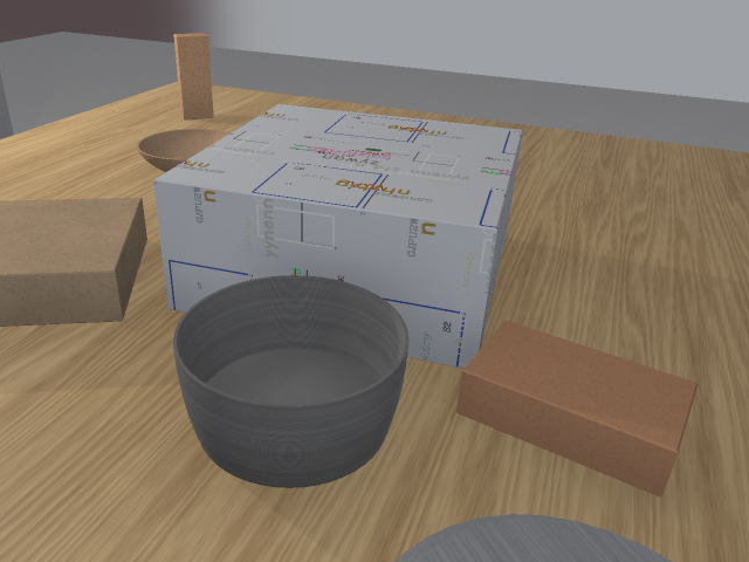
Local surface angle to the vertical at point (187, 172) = 90°
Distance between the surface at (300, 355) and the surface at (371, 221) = 79 mm
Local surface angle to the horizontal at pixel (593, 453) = 90°
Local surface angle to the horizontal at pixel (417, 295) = 90°
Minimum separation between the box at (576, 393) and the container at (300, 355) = 28 mm
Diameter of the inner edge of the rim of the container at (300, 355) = 99 mm
